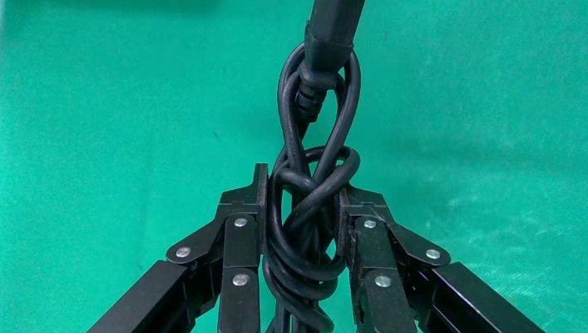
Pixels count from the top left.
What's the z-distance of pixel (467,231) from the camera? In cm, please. About 25.6 centimeters.
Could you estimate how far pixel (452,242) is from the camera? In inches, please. About 10.1 inches.
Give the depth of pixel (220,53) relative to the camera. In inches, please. About 10.8 inches.
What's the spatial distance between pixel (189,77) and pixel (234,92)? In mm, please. About 39 millimeters.
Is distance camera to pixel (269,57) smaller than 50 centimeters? Yep.
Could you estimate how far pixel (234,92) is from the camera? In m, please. About 0.274 meters.
